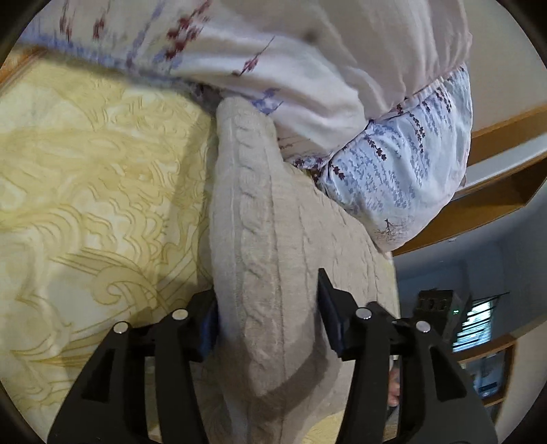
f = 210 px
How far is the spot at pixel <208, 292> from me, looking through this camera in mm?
~95 mm.
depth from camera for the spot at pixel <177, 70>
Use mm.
~111 mm.
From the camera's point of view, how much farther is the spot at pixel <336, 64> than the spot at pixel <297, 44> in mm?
~25 mm.
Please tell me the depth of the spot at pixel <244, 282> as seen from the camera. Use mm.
~85 mm.
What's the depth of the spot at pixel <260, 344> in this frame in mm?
~76 mm.
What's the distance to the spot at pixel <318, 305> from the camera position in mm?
~101 mm.
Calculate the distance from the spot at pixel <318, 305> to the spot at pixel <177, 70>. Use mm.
~179 mm.
